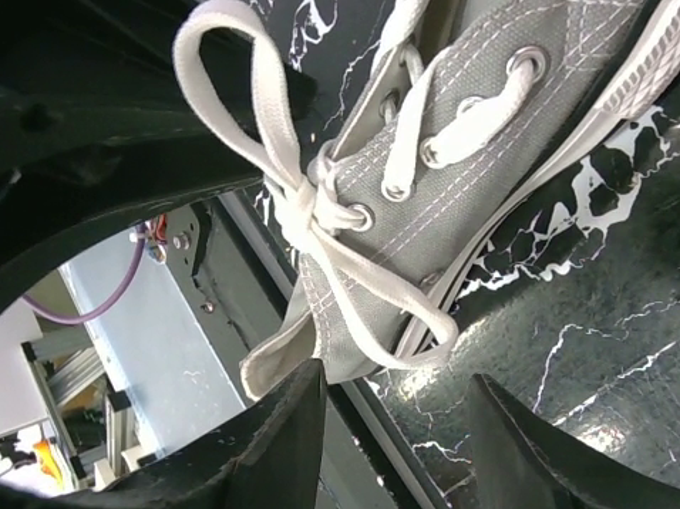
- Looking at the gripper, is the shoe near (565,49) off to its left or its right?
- Right.
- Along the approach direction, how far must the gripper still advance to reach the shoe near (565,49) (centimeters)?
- 4.6 centimeters.
